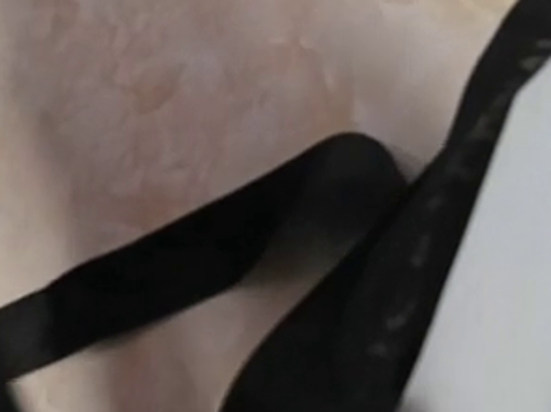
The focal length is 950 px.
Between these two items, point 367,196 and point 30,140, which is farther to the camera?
point 30,140

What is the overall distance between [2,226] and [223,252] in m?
0.093

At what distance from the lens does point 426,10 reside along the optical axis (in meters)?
0.228

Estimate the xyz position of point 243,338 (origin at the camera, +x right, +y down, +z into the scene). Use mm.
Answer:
(-7, 31, 225)

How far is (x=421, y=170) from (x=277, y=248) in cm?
4.0

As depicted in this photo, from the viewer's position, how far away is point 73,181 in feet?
0.917

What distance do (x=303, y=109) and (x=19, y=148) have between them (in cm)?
10.9

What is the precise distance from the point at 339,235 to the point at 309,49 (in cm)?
5.4

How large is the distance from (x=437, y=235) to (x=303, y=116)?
0.098 meters

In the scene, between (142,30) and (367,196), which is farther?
(142,30)

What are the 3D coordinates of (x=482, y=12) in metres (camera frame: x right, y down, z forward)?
(0.048, -0.045, 0.219)

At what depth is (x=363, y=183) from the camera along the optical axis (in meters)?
0.217

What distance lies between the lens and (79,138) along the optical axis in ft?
0.936

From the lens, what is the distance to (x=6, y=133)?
0.308m

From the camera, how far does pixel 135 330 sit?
245 millimetres

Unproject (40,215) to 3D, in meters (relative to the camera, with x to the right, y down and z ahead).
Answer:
(-0.071, 0.003, 0.283)

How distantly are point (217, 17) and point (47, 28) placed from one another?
7.7cm

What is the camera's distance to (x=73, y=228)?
0.893 ft

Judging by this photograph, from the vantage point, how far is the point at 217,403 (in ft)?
0.729

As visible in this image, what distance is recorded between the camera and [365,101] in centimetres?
23.0
